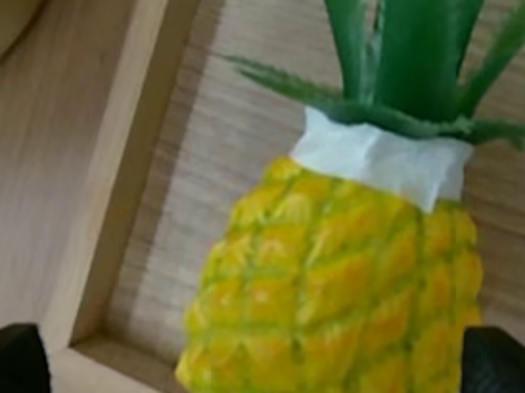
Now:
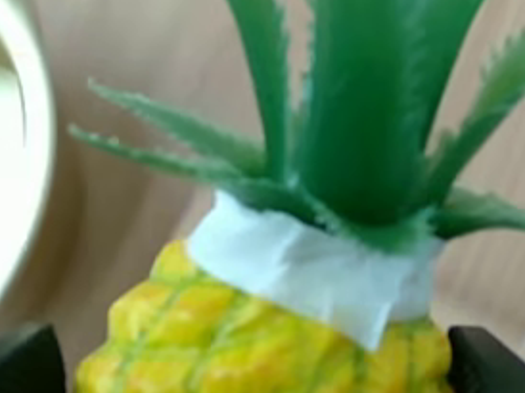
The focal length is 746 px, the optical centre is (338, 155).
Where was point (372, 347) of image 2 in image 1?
moved
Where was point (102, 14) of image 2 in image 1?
out of view
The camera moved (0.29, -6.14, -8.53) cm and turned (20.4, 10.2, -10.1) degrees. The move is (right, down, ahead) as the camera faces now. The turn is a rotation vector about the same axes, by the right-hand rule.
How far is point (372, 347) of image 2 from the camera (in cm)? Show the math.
Same point in image 1: it moved, so can't triangulate
Estimated depth: about 9.7 cm
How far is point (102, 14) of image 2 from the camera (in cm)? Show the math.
Same point in image 1: out of view, so can't triangulate
Estimated depth: about 33.6 cm
